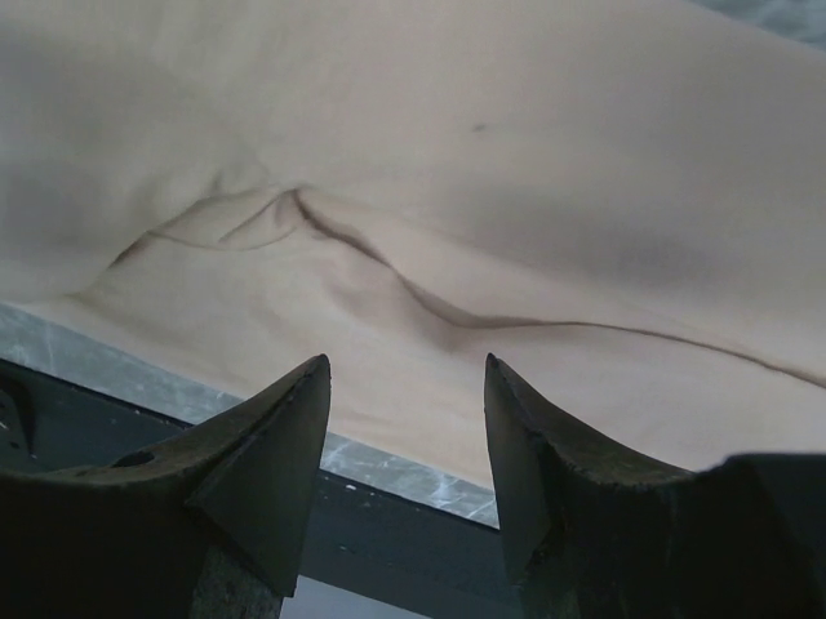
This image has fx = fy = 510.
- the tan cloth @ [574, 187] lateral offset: Right by 6 centimetres
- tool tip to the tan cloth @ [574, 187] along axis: 7 centimetres
